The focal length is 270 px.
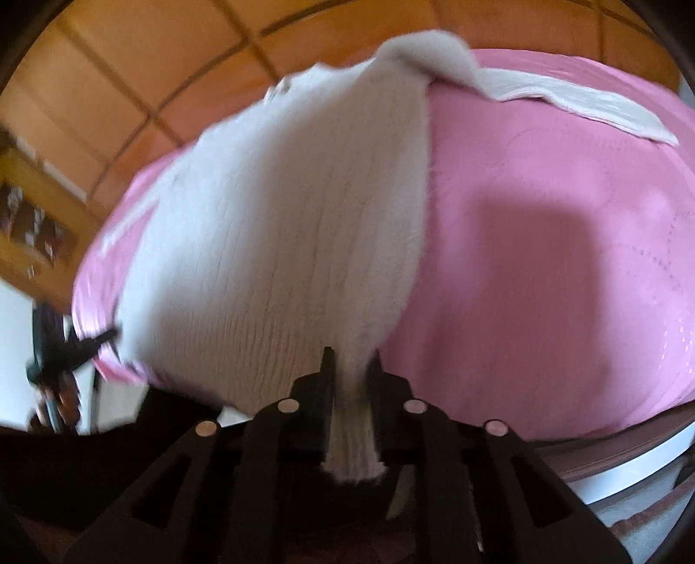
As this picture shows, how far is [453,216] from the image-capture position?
0.166 metres

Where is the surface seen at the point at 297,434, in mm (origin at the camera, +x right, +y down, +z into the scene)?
(-13, 42, 68)

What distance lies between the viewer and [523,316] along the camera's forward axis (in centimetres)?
12.5

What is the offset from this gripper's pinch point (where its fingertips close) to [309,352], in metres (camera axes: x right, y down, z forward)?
(-0.019, -0.002, 0.009)

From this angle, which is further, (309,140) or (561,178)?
(309,140)

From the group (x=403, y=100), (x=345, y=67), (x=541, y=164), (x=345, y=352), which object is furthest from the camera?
(x=345, y=67)

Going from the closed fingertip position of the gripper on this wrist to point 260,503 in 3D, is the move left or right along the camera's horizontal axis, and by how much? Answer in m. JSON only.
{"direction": "left", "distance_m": 0.018}

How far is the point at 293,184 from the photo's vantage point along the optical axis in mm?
214

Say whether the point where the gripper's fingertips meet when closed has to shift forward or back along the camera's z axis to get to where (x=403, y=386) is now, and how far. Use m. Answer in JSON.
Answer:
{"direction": "back", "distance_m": 0.043}

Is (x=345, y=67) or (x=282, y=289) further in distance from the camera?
(x=345, y=67)

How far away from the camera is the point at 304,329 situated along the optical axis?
0.481ft

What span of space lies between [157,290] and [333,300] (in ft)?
0.809

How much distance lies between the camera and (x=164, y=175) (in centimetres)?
46.9

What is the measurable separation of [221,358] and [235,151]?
28.7cm

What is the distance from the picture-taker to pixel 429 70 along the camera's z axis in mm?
229

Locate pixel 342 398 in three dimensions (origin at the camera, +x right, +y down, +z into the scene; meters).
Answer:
(0.000, 0.048, 0.110)

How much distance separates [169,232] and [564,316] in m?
0.421

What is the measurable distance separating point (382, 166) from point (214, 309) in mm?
167

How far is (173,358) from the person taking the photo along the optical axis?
0.672 feet

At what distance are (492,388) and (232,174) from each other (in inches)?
12.84

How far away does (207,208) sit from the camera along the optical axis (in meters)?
0.273

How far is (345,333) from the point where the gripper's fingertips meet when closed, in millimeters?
15

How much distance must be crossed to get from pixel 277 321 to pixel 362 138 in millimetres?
168

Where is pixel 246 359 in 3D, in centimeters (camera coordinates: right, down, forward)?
(-6.2, 4.6, 15.9)

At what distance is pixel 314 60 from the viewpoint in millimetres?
441

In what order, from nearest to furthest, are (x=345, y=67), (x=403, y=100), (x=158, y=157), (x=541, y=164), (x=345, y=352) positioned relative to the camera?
(x=345, y=352) → (x=541, y=164) → (x=403, y=100) → (x=345, y=67) → (x=158, y=157)

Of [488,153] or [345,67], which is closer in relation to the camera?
[488,153]
